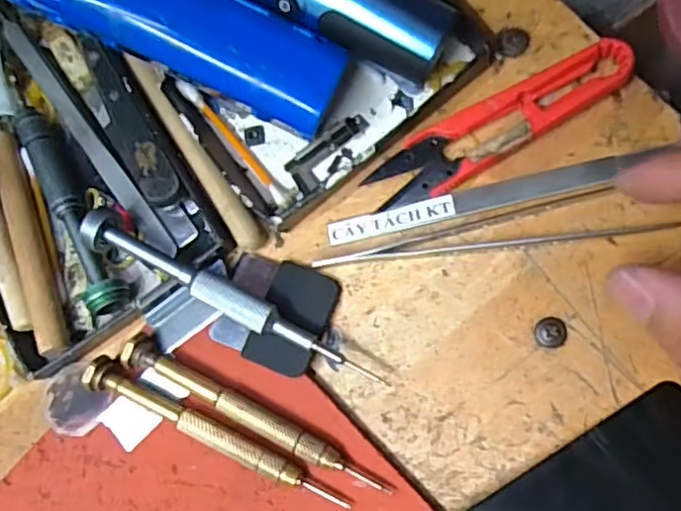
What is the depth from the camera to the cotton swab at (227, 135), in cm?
25.1
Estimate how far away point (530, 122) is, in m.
0.22
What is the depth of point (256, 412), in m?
0.23
